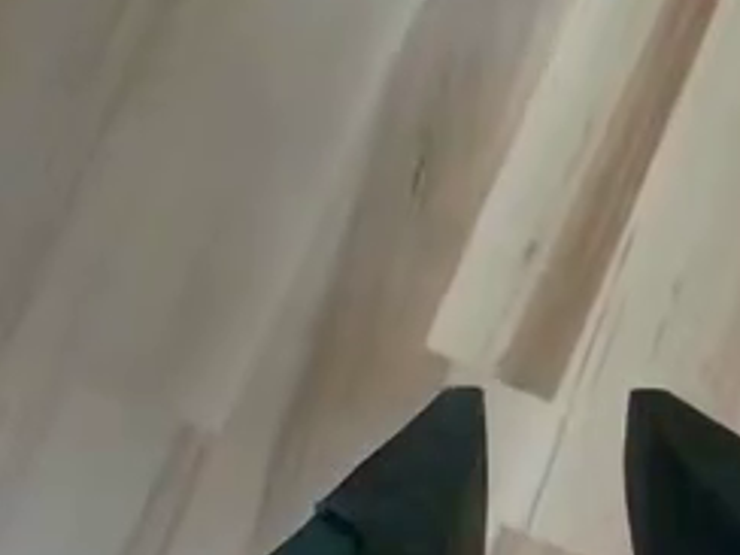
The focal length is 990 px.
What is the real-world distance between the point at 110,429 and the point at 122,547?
0.114ft

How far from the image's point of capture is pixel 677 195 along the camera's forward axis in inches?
12.36

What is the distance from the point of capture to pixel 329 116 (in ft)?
0.995

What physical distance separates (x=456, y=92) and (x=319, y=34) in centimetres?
4.5

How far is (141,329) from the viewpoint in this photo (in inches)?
11.69

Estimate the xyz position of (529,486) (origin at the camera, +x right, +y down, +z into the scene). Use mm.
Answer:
(51, 66, 308)

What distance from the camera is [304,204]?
302 mm

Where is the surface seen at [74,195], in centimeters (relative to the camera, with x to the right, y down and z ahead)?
(-8.4, -2.4, 29.5)

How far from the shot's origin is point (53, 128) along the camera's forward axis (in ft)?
0.968

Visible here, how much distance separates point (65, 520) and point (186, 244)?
0.284ft

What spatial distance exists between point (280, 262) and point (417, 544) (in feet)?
0.770

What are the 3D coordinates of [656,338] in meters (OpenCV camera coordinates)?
(0.094, 0.020, 0.312)

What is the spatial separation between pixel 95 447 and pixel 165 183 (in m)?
0.079

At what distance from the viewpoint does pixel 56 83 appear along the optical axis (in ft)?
0.968

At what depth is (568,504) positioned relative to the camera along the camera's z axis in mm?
309

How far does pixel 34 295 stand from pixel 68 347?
17mm

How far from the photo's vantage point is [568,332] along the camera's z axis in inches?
12.20

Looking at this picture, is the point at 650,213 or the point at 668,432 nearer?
the point at 668,432

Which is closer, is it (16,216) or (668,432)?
(668,432)

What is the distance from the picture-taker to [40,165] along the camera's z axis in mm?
295

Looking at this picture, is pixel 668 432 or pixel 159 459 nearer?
pixel 668 432
